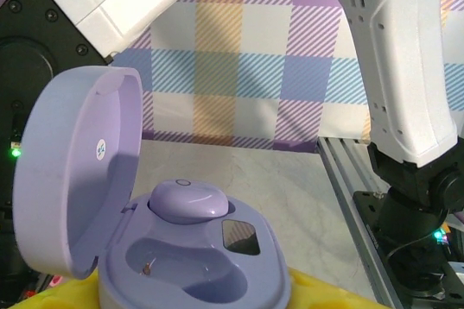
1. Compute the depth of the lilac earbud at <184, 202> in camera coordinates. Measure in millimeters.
The depth is 84 millimeters.
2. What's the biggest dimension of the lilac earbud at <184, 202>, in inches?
I make the lilac earbud at <184, 202> about 0.8 inches.
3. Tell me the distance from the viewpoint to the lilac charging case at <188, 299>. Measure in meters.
0.057 meters, roughly.
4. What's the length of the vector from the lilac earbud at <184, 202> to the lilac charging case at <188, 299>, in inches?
They're about 1.2 inches apart.
